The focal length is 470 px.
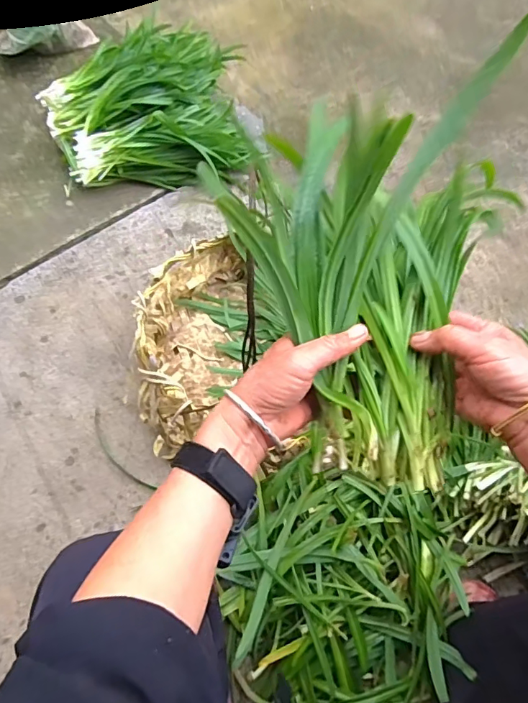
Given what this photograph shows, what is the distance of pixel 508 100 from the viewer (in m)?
1.237

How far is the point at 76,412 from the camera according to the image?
0.800 meters

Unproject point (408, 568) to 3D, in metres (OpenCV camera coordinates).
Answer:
(0.194, 0.290, 0.627)

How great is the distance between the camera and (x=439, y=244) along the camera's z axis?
39.3cm

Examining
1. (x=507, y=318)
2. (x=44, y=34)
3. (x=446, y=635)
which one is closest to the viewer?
(x=446, y=635)

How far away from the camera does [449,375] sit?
1.265 feet

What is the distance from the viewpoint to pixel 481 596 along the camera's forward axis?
65.6cm

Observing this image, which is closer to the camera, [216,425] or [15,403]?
[216,425]

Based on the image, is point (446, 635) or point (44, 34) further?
point (44, 34)

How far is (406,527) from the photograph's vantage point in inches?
25.35

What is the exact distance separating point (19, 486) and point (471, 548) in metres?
0.698

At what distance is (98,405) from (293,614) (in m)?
0.454

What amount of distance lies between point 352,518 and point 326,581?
0.087 meters

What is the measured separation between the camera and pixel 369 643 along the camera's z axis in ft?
2.064

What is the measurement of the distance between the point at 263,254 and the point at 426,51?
52.89 inches

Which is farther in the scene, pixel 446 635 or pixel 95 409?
pixel 95 409

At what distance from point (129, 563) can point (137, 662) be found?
0.054 m

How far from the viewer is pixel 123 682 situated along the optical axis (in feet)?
0.773

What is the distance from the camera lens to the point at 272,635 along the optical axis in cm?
63.1

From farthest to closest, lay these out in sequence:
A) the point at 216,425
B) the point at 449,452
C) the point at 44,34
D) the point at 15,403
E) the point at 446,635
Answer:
the point at 44,34, the point at 15,403, the point at 449,452, the point at 446,635, the point at 216,425

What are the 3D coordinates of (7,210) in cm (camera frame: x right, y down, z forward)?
(-54.9, -30.2, 100.3)

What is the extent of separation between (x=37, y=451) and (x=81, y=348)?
0.636ft

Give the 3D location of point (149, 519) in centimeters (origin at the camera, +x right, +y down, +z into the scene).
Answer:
(-7.4, 10.9, 30.3)
